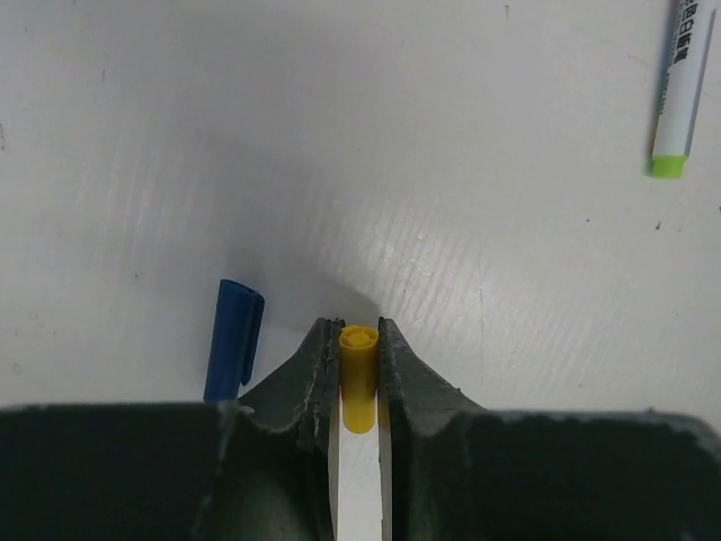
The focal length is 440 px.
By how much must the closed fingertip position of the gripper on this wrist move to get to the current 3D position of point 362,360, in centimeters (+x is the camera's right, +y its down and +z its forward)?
(0.0, 0.6, -2.4)

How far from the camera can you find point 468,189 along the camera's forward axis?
0.150 metres

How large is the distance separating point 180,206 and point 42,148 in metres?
0.042

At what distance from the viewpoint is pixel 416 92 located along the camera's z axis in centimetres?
14.1

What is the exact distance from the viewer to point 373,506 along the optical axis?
0.169 m

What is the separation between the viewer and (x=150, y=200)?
0.445ft

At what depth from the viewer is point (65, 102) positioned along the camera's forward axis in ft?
0.417

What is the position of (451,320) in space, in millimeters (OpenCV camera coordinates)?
(32, 16, 159)

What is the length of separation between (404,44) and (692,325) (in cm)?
15.5

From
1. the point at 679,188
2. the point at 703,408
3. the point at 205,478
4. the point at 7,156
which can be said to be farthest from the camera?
the point at 703,408

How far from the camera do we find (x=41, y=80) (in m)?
0.125

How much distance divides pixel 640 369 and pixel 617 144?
0.089 meters

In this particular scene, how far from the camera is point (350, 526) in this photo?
0.554 feet

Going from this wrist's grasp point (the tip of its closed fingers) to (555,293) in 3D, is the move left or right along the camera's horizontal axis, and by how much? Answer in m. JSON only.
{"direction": "right", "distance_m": 0.072}

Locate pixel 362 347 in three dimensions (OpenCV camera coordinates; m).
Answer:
(0.000, 0.020, 0.124)

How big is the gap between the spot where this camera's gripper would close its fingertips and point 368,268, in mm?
20

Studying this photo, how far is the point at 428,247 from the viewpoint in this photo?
0.152 meters

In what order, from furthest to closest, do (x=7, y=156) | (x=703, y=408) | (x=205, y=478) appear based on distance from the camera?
(x=703, y=408), (x=7, y=156), (x=205, y=478)

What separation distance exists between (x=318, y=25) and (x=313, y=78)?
0.051 feet

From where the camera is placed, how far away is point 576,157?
0.505 ft

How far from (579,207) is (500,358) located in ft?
0.203

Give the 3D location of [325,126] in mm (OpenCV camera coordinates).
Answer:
(-11, -47, 139)

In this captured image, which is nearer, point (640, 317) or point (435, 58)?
point (435, 58)

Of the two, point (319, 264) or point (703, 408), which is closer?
point (319, 264)

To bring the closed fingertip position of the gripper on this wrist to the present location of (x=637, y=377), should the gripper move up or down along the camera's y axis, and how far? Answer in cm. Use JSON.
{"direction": "down", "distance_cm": 2.3}

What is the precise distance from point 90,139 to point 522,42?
13.9 cm
